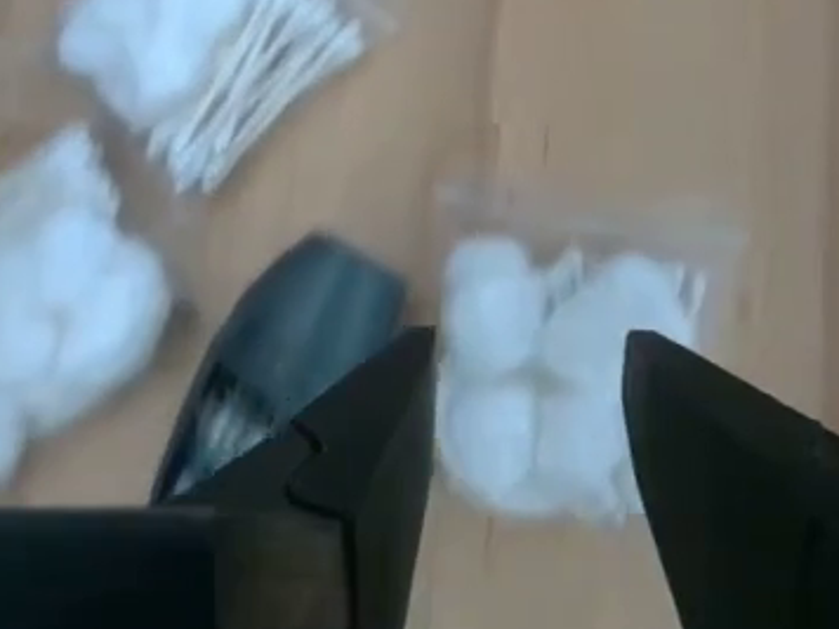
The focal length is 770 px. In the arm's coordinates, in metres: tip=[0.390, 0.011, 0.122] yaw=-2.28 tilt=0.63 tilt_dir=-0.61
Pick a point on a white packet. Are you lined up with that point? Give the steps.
White packet: pixel (550, 363)
Where the gripper would land if it went straight down: (538, 394)
Gap right in the image ≈ 0.003 m
Gap up in the image ≈ 0.009 m
Image right, in the arm's axes = (cos(yaw), sin(yaw)) = (cos(-2.28), sin(-2.28)) = (-0.651, -0.759)
Image up, in the arm's axes = (-sin(yaw), cos(yaw)) = (0.759, -0.651)
Move = gap right · image right + gap up · image up = 0.003 · (-0.651, -0.759) + 0.009 · (0.759, -0.651) = (0.005, -0.008) m
New position = tip + move = (0.390, 0.011) + (0.005, -0.008) = (0.395, 0.003) m
Distance to move = √(0.005² + (-0.008)²) = 0.009 m
Lined up (within 0.02 m)? 0.009 < 0.02, so yes
